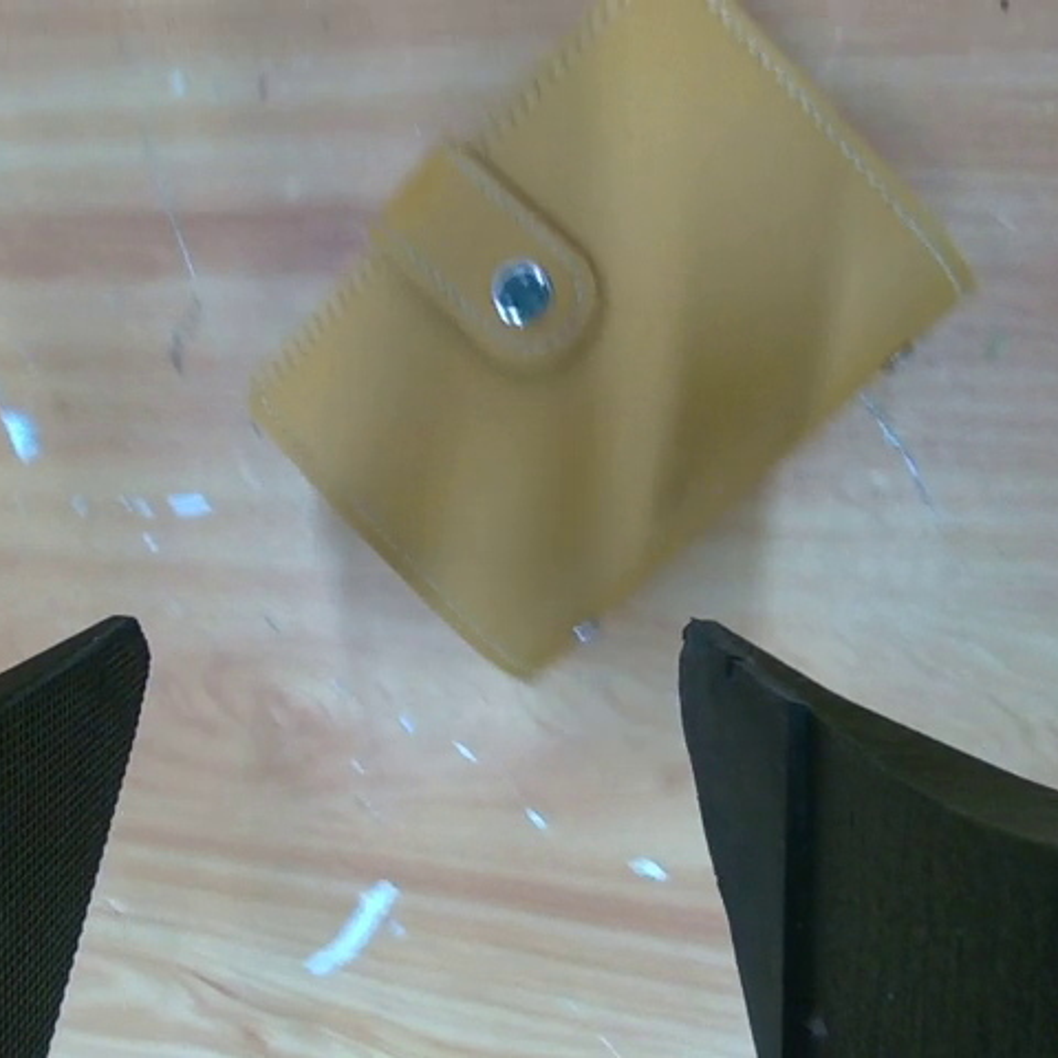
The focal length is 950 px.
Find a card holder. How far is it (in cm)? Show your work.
Position in the image: (616, 331)
Edges: (360, 532), (830, 105)
Size in the image = √((830 − 360)² + (532 − 105)²) = 635 px
Actual size ≈ 10.4 cm
Depth = focal length × actual size / size in the image = 950 × 10.4 / 635 = 15.6 cm
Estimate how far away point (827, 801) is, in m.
0.093
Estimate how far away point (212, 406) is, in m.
0.195
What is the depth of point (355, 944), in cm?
22.1
